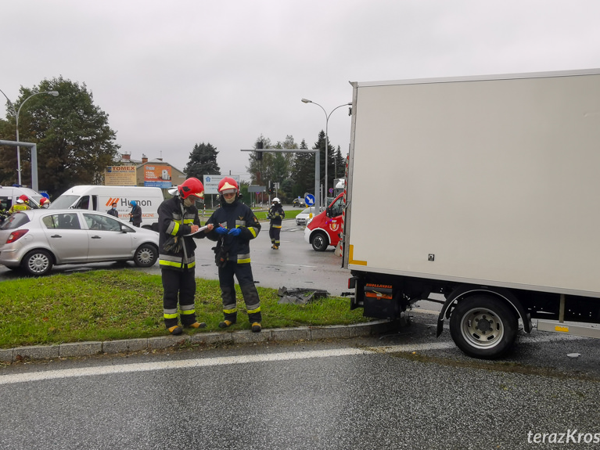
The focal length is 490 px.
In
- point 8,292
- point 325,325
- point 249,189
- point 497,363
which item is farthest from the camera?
point 249,189

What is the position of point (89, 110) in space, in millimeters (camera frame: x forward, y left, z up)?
(52714, 22408, 12172)

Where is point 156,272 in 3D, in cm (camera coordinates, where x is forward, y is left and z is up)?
(1136, 331, -110)

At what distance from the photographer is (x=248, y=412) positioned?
3996 mm

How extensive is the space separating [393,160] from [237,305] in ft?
10.9

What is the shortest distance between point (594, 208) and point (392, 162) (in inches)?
80.8

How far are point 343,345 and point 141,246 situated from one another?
784 cm

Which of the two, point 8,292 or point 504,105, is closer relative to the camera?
point 504,105

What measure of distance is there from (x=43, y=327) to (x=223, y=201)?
264 centimetres

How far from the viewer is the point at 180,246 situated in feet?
19.6

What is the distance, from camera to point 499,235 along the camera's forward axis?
16.3 feet

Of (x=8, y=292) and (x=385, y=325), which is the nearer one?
(x=385, y=325)

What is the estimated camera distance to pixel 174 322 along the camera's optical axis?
5.94 metres

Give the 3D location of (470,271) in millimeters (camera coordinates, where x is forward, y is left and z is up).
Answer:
(5134, -1804, -488)

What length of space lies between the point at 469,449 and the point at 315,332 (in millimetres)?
2898

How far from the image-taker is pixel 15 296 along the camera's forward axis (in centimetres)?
754

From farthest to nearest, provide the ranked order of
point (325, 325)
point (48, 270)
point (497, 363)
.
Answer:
point (48, 270) > point (325, 325) > point (497, 363)

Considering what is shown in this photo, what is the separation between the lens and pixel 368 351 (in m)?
5.59

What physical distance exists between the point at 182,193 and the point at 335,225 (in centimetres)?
1069

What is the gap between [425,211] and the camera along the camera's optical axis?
5324 mm

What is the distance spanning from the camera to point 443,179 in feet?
17.1

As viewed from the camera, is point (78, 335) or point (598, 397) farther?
point (78, 335)

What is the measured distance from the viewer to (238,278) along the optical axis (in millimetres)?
6145
